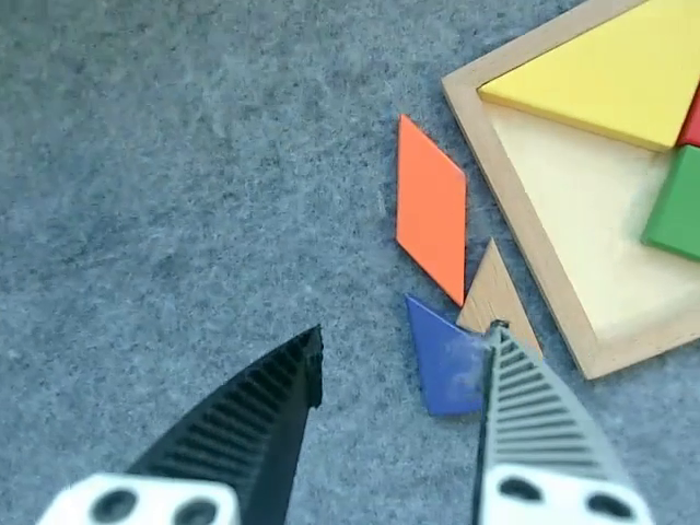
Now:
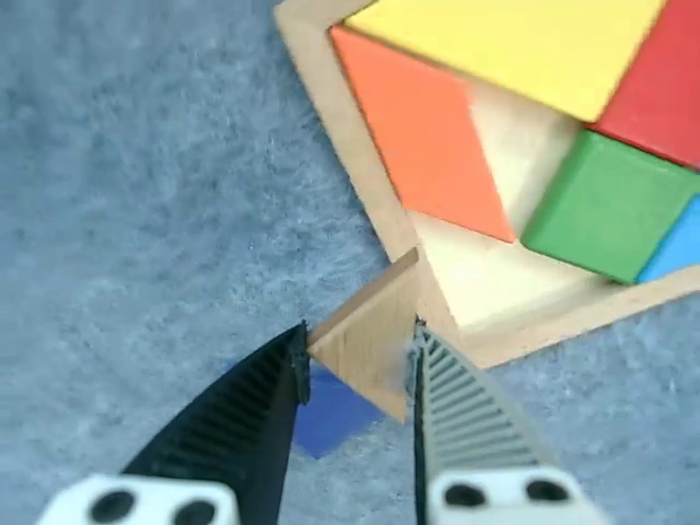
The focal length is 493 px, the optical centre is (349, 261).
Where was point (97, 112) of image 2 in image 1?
[320, 161]
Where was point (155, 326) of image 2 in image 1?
[335, 332]
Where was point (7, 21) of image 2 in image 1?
[271, 105]
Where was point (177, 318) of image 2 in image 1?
[354, 325]
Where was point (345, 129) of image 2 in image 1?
[498, 159]
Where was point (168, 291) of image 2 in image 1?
[350, 299]
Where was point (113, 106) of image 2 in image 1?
[331, 157]
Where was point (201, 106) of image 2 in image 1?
[392, 154]
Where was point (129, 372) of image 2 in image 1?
hidden
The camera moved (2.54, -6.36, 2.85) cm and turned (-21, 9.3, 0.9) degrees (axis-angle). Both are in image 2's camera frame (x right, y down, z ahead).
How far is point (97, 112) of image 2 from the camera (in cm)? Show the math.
Same point in image 1: (320, 161)
Lens distortion: small
Corrected for the turn = (320, 161) rotated by (21, -9.3, -0.9) degrees = (222, -58)
Parallax in y = -58 − 112 = -170 px
Pixels from centre = -58 − 261 = -319 px
Depth = (focal length × move down − pixels from centre × move ahead) ÷ parallax = (493 × (-6.36) − (-319) × 2.85) ÷ (-170) = (-3135.48 − (-909.15)) ÷ (-170) = -2226.33 ÷ (-170) = 13.1 cm
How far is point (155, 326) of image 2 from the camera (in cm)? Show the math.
Same point in image 1: (335, 332)
Lens distortion: small
Corrected for the turn = (335, 332) rotated by (21, -9.3, -0.9) degrees = (252, 149)
Parallax in y = 149 − 326 = -177 px
Pixels from centre = 149 − 261 = -112 px
Depth = (focal length × move down − pixels from centre × move ahead) ÷ parallax = (493 × (-6.36) − (-112) × 2.85) ÷ (-177) = (-3135.48 − (-319.2)) ÷ (-177) = -2816.28 ÷ (-177) = 15.9 cm
